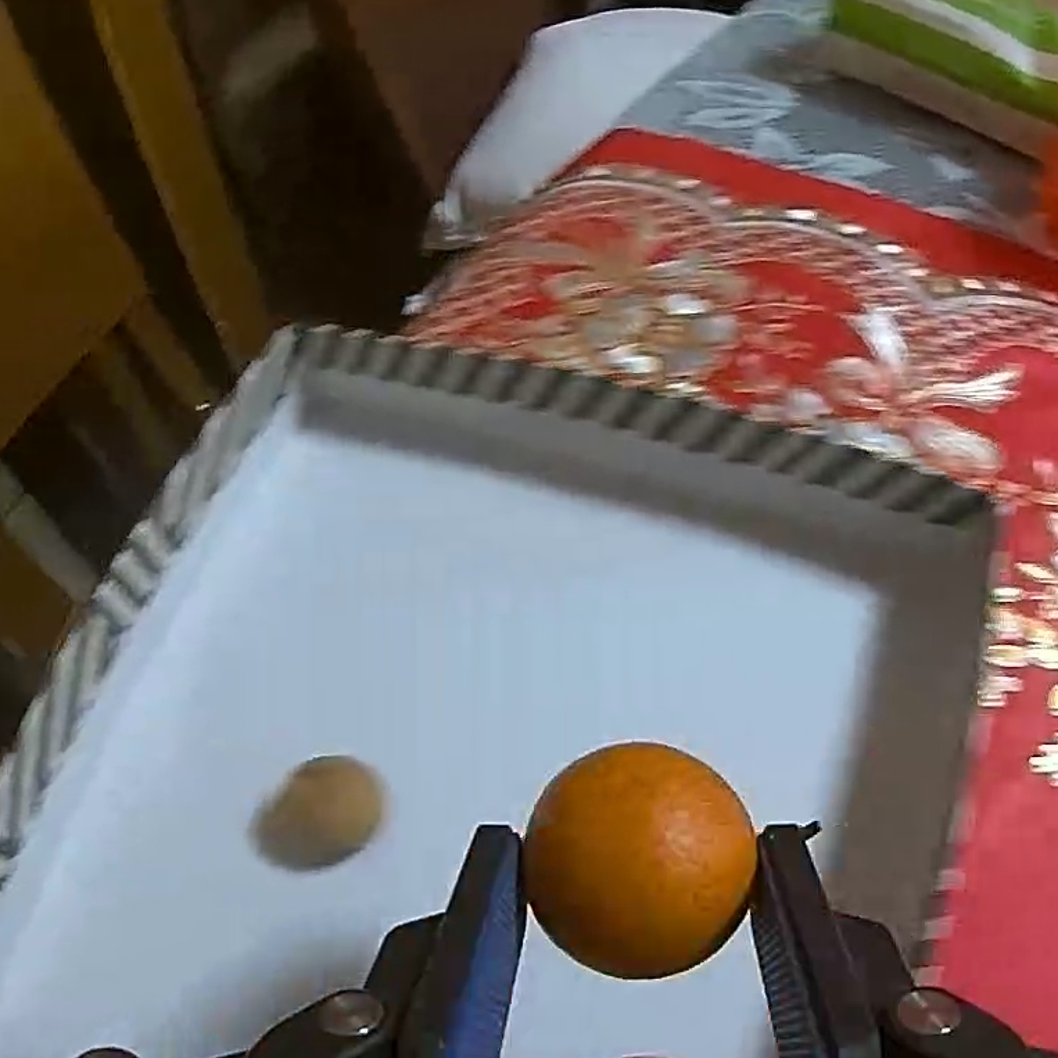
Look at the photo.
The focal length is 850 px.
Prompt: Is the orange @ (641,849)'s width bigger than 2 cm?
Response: Yes.

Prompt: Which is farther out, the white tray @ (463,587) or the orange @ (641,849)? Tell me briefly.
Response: Looks like the white tray.

